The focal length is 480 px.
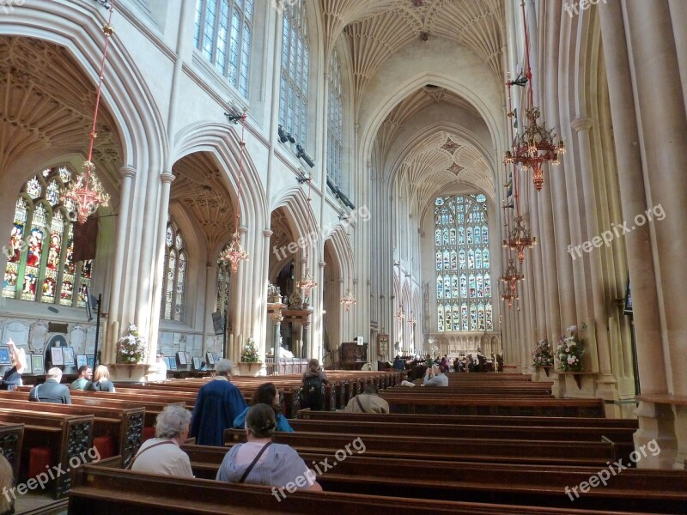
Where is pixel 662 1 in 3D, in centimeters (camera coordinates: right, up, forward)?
(284, 228, 429)

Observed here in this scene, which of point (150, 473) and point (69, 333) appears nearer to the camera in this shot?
point (150, 473)

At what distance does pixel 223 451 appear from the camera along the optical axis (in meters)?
2.88

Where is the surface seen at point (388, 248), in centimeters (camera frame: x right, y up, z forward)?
(267, 53, 2852)

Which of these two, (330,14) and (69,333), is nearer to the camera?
(69,333)

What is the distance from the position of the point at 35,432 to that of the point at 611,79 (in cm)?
649

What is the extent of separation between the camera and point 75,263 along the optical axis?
44.3 ft

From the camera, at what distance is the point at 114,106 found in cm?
953

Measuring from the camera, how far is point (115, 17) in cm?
930

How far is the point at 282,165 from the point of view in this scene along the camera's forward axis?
1591 cm

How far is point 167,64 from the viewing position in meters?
10.8

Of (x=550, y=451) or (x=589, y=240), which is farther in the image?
(x=589, y=240)

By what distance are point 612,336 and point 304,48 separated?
16.2 metres

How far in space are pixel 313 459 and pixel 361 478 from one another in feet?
1.64

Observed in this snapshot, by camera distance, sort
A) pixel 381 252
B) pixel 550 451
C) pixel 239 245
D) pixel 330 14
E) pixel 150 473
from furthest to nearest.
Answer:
pixel 381 252 > pixel 330 14 > pixel 239 245 > pixel 550 451 > pixel 150 473

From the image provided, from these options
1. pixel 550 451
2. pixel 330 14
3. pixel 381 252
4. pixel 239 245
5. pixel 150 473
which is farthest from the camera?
pixel 381 252

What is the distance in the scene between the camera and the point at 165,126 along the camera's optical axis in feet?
34.4

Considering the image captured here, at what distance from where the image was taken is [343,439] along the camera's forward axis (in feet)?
11.1

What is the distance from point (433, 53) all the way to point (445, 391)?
21.3 metres

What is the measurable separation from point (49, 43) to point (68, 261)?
6.92 m

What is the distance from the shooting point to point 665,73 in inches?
163

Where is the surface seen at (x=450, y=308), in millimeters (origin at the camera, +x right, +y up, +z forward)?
(8860, -4234, 39938)

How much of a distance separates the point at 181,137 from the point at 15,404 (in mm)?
7476
